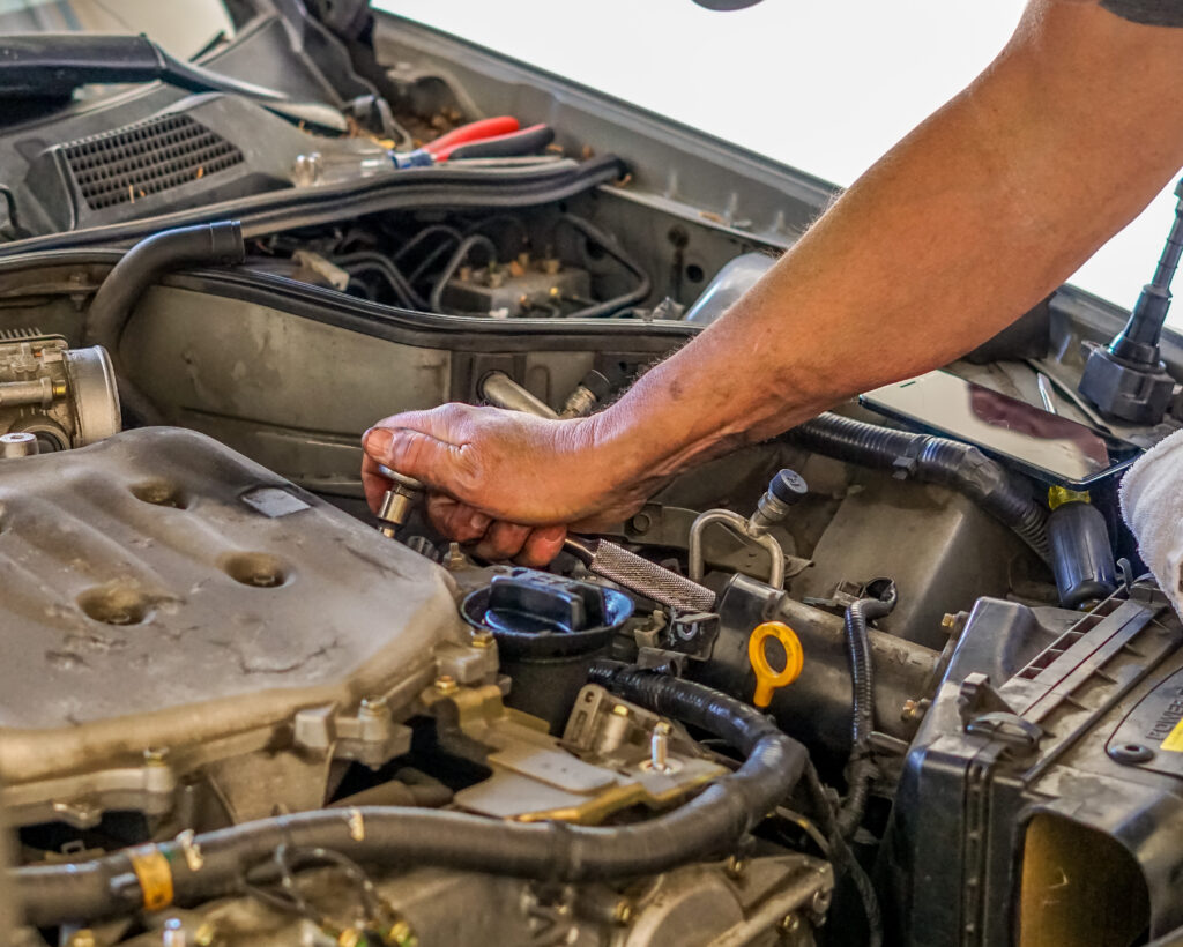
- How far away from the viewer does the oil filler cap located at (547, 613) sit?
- 96.4 cm
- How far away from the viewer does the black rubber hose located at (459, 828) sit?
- 82.5 cm
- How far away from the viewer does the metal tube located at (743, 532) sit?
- 117.4 cm
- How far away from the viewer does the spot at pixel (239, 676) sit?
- 87.2 cm
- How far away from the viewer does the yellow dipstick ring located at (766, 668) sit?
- 105.5 cm
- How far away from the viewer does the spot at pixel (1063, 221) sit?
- 98.1 cm
